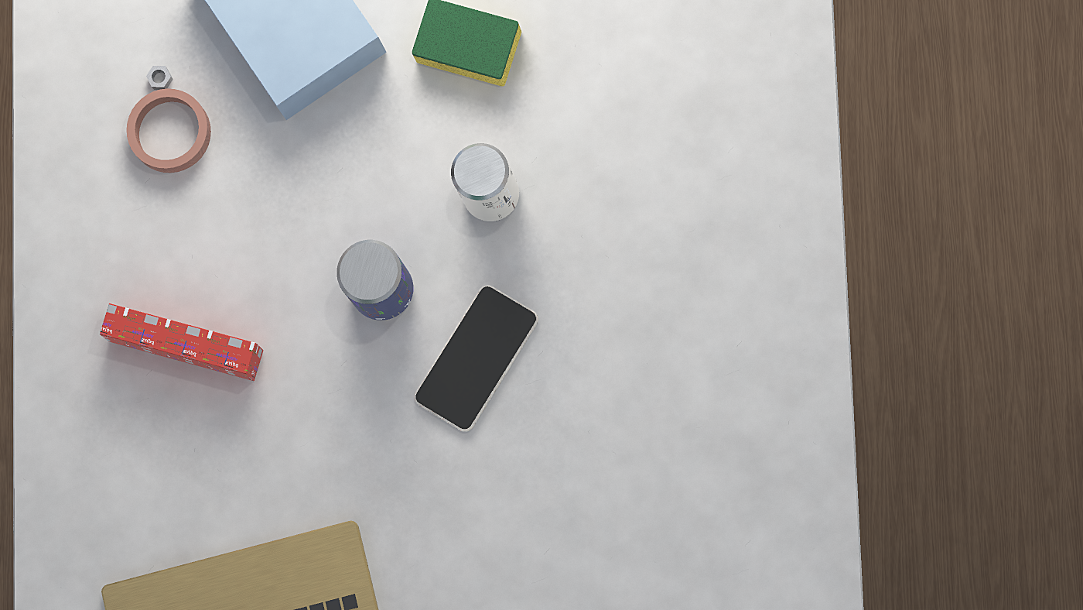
**Question:** Need depth of the nut seen at [155, 72] from the camera. I need it in metres.
**Answer:** 3.95m

**Question:** Let me know the depth of the sponge seen at [466, 42]. I need it in metres.
**Answer:** 3.89m

**Question:** Say the depth of the phone seen at [476, 358]. I need it in metres.
**Answer:** 3.85m

**Question:** Quick one: depth of the surface at [175, 443] (metres)?
**Answer:** 3.88m

**Question:** what is distance of the surface at [844, 337] to the camera
I need it in metres.
**Answer:** 3.82m

**Question:** How far is the surface at [379, 255] away from the nut seen at [155, 72] (metres)?
**Answer:** 0.39m

